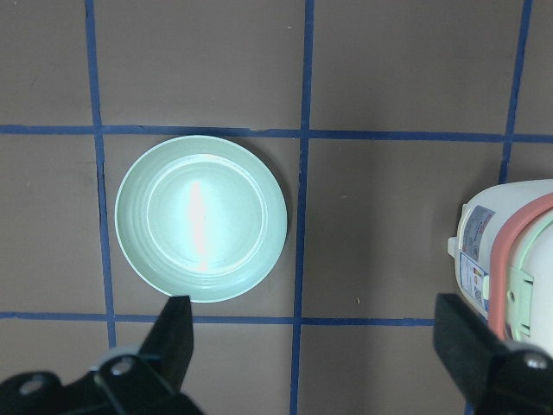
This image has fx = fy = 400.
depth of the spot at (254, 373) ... 51.6 cm
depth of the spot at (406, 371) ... 51.8 cm
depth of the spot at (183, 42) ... 45.8 cm
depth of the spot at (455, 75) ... 46.7 cm
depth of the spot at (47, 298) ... 50.1 cm
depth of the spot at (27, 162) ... 47.6 cm
